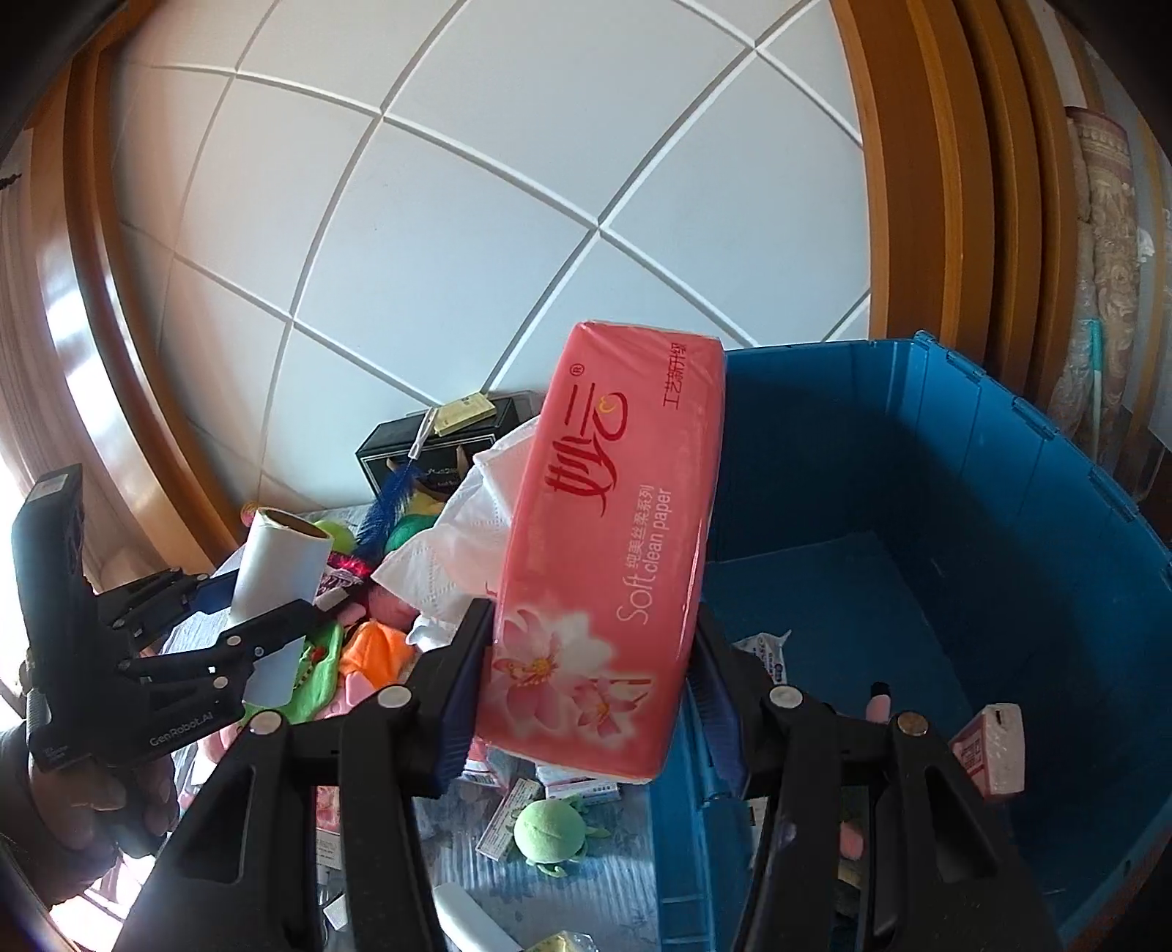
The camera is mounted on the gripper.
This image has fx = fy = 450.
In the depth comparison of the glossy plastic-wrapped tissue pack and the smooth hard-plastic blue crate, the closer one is the glossy plastic-wrapped tissue pack.
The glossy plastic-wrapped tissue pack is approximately 0.046 metres in width.
